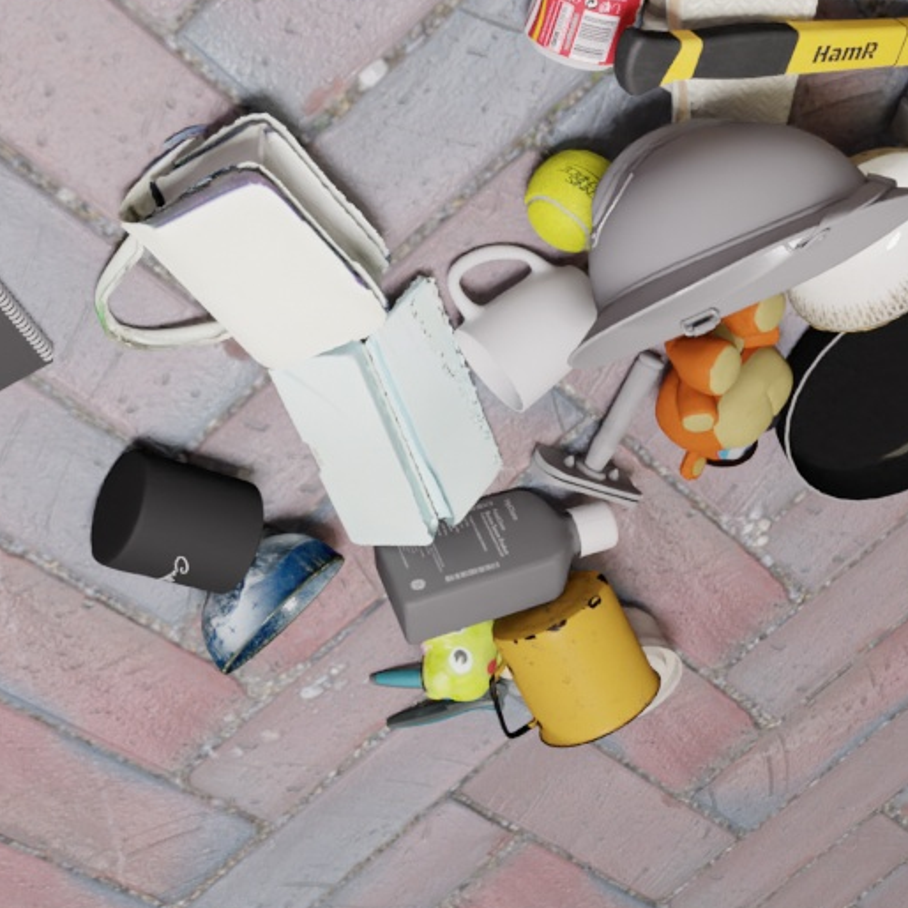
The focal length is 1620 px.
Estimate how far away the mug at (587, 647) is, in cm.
120.0
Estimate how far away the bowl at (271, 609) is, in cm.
113.4
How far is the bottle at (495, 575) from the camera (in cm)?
119.3
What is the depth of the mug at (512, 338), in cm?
109.2
